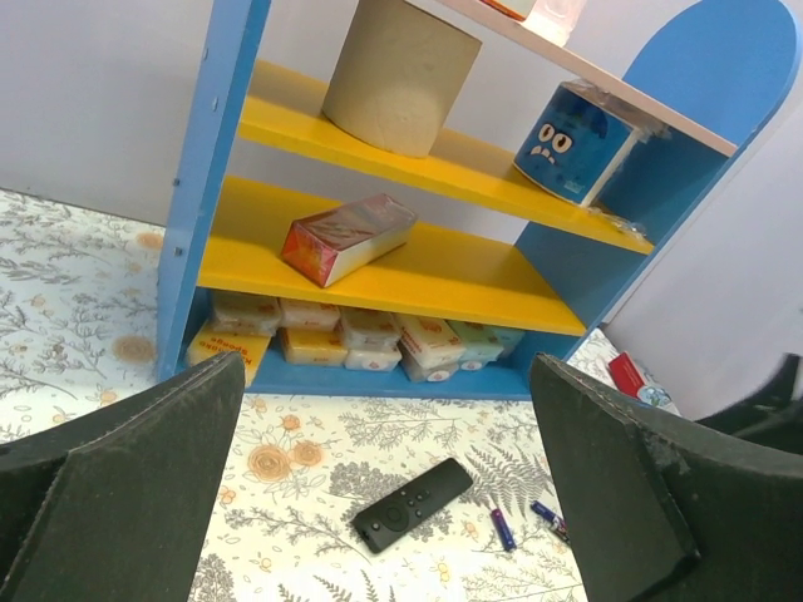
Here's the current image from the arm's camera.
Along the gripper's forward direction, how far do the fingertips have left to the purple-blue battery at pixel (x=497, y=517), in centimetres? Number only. 7.7
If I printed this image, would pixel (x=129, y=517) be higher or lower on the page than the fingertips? lower
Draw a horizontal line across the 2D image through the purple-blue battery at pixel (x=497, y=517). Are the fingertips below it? no
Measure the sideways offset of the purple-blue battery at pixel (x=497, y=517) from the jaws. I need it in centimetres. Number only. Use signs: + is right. +11.2
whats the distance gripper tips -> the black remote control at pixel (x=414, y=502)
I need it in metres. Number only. 0.372
